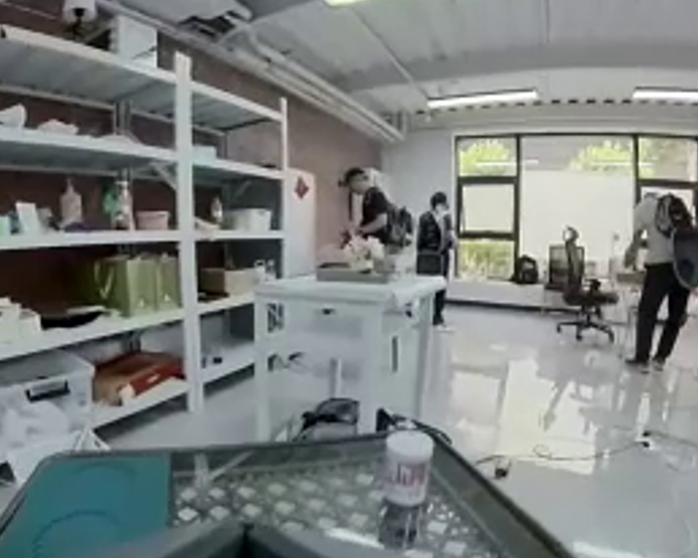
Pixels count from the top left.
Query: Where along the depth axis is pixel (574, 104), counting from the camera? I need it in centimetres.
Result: 489.3 centimetres
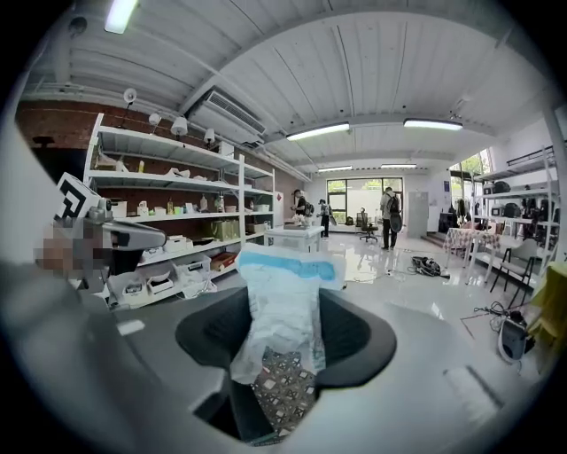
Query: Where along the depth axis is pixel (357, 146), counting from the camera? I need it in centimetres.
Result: 318.5 centimetres
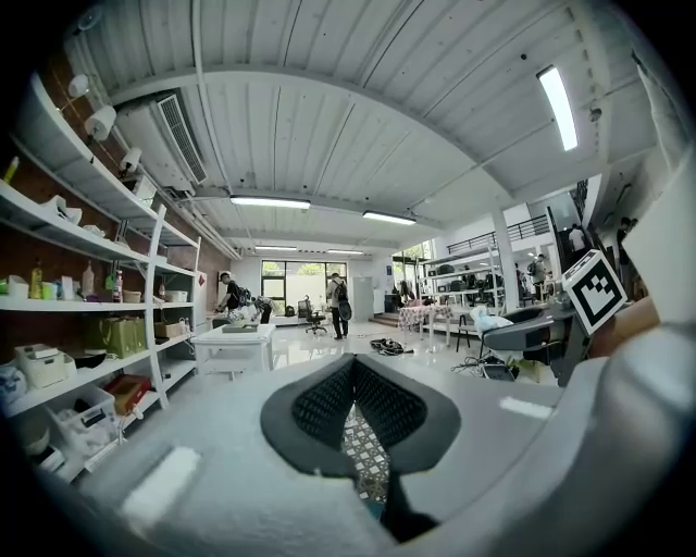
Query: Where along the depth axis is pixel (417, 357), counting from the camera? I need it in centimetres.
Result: 242.8 centimetres
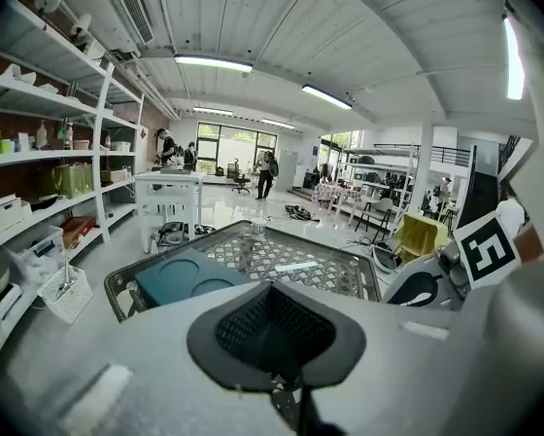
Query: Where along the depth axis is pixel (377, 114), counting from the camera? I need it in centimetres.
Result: 281.5 centimetres
